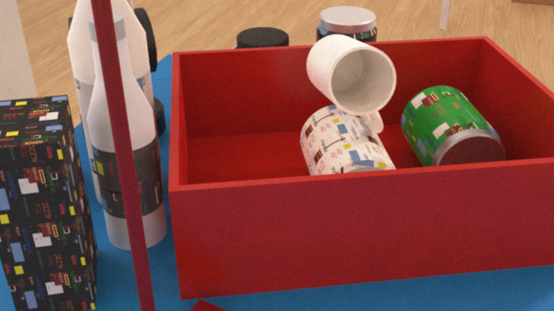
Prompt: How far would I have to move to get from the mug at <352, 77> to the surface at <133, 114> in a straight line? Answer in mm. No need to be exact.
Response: 263 mm

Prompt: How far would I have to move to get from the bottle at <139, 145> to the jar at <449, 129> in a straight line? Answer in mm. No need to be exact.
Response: 325 mm

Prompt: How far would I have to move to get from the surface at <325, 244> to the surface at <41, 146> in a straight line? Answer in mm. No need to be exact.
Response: 251 mm

